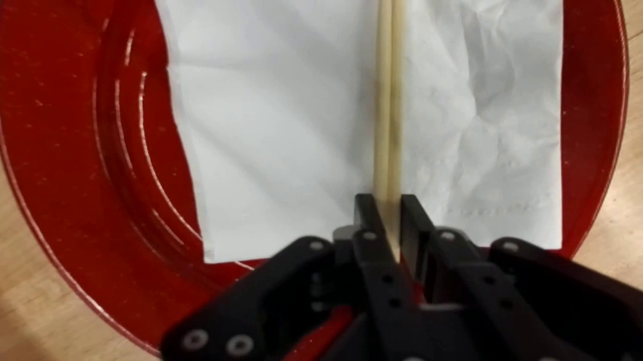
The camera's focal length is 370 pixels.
What's the range from the camera to point (x=133, y=261), in centimeters? Digits only.
17
which one closer to camera, point (x=481, y=70) or point (x=263, y=318)?
point (x=263, y=318)
Checking: how far is point (x=206, y=332) from my camera right now, in centimeters? Digits only.
8
So is point (x=601, y=58) further from the camera than 30 cm, would you say? Answer yes or no.
no
Depth to point (x=40, y=320), please. (Unit: centimeters) Digits only.
20
